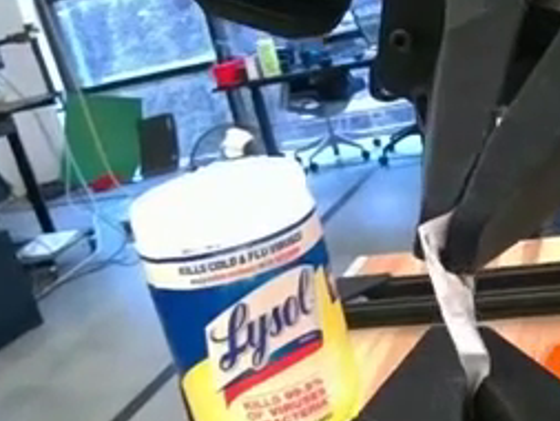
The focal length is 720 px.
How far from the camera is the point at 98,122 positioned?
549.0 centimetres

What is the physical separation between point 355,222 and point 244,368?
352.1cm

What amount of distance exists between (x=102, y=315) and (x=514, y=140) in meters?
3.838

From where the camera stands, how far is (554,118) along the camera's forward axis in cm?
11.4

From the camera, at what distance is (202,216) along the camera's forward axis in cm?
40.3

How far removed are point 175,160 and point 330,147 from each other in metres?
1.306

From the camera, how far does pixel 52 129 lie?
5.478 metres

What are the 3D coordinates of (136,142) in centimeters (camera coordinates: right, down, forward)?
(-102.8, -49.1, 554.4)

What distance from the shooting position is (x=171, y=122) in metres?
5.506

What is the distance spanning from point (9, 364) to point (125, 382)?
32.79 inches

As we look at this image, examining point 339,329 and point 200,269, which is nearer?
point 200,269

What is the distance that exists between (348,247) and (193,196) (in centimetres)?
314.9

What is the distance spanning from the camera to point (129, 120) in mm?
5520

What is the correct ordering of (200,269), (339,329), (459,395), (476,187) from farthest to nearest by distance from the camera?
1. (339,329)
2. (200,269)
3. (476,187)
4. (459,395)

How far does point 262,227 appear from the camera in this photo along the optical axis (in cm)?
40.2

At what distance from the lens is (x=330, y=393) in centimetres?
43.0

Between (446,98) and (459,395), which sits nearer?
(459,395)

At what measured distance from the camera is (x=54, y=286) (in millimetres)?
4453

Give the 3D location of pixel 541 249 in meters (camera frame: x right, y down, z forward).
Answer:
(0.279, 0.041, 0.734)

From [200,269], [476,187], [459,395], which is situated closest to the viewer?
[459,395]

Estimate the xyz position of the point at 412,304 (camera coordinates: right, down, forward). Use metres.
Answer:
(0.127, 0.090, 0.670)

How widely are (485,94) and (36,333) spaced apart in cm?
394.0
